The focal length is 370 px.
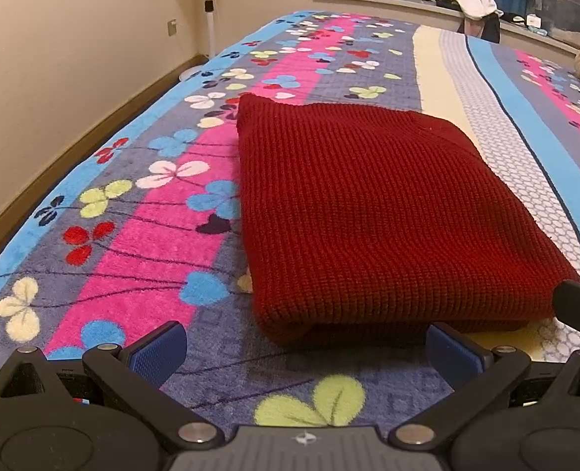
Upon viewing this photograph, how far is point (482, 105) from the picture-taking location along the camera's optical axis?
0.661m

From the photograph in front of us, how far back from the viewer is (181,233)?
0.345 metres

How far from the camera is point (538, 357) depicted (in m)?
0.243

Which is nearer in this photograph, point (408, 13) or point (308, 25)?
point (308, 25)

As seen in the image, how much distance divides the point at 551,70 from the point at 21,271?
1.683 meters

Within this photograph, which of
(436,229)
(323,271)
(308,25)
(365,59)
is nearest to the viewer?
(323,271)

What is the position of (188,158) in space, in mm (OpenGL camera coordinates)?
(-128, 97, -450)

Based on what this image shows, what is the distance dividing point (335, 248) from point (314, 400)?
100 millimetres

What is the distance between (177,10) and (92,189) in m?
1.905

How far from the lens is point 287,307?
0.703ft

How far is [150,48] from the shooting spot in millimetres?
1668

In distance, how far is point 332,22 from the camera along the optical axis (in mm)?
1186

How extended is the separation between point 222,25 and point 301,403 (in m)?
2.225

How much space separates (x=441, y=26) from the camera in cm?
170.3

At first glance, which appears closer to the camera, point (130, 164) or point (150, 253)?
point (150, 253)

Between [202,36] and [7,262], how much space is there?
6.918ft

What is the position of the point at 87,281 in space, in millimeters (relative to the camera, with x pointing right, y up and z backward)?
(-183, -41, -296)

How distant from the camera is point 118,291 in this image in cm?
28.9

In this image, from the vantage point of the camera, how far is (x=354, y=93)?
0.644m

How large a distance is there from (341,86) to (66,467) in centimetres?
71.9

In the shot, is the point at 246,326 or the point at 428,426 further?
the point at 246,326

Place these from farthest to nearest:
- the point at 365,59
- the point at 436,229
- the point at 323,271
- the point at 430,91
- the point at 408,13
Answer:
the point at 408,13 → the point at 365,59 → the point at 430,91 → the point at 436,229 → the point at 323,271

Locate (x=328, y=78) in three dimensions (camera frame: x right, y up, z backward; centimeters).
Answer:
(7.7, 32.1, -70.4)
